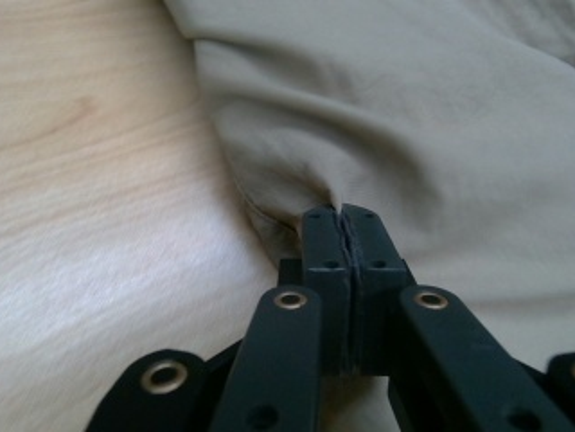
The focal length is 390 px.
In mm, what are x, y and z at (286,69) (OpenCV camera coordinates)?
(0, -60, 159)

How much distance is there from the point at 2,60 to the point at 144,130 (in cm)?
5.7

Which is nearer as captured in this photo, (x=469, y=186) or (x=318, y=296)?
(x=318, y=296)

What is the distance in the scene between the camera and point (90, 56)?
0.501ft

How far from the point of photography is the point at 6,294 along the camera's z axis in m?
0.11

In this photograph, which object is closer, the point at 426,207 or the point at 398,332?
the point at 398,332

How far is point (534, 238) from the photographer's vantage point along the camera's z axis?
0.16 metres

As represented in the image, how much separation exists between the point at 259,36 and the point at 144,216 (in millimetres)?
87

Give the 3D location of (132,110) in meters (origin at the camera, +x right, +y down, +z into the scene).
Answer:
(-0.057, -0.039, 0.145)

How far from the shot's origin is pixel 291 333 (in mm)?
64

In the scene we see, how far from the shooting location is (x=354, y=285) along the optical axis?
83mm

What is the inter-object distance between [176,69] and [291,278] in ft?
0.37

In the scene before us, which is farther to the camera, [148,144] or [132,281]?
[148,144]

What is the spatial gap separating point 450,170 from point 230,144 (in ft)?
0.30

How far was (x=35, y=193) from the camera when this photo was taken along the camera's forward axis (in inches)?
4.82

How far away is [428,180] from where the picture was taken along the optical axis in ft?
0.51

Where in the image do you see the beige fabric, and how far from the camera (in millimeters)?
(457, 135), 174 millimeters

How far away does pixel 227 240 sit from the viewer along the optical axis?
130 mm
